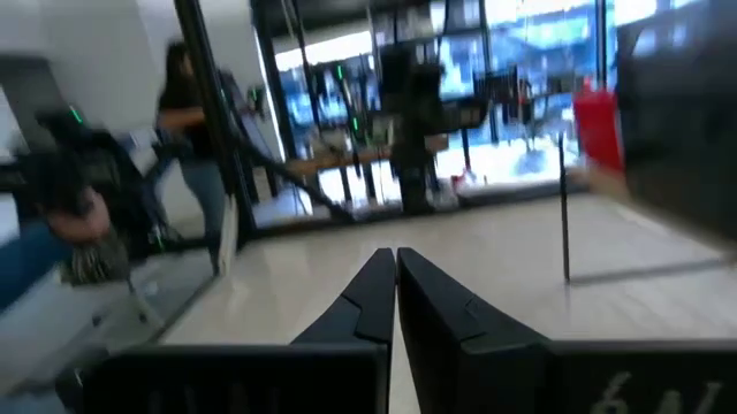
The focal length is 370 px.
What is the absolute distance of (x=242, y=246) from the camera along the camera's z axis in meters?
0.832

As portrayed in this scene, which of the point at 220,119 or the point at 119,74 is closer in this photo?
the point at 220,119

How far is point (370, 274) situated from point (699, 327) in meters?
0.445

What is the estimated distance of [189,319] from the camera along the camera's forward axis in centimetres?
57.1

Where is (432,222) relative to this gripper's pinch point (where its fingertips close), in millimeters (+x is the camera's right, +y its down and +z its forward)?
(129, 15, 699)

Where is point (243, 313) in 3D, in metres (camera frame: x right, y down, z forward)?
(-0.184, 0.159, 0.557)

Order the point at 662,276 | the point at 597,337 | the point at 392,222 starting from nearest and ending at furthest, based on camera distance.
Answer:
the point at 597,337, the point at 662,276, the point at 392,222

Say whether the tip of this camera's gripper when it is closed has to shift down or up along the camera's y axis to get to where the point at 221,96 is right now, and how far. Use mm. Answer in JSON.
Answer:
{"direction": "up", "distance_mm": 237}

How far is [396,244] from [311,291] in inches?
8.11

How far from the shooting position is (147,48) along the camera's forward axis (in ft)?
9.818

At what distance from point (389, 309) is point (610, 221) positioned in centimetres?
71.9

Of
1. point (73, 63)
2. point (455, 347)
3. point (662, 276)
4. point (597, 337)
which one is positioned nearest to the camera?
point (455, 347)

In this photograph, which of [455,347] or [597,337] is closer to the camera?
[455,347]

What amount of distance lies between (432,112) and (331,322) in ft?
1.738

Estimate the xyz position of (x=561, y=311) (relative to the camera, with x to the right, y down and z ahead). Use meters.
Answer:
(0.225, 0.121, 0.432)

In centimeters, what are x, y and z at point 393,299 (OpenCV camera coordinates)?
(0.5, 1.8, 7.5)

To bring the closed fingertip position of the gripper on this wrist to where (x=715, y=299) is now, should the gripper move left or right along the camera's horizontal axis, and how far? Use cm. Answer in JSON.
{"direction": "right", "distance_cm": 36.9}

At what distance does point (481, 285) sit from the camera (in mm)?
516

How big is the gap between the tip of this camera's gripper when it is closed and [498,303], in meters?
0.404

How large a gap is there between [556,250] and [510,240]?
3.15 inches

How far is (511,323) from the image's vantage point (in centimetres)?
6.6

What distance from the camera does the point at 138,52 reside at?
3.000 metres

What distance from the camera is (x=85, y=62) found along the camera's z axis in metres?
3.026

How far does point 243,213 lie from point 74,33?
3.318m

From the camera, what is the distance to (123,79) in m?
3.060

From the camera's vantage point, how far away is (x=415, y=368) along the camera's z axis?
0.088 meters
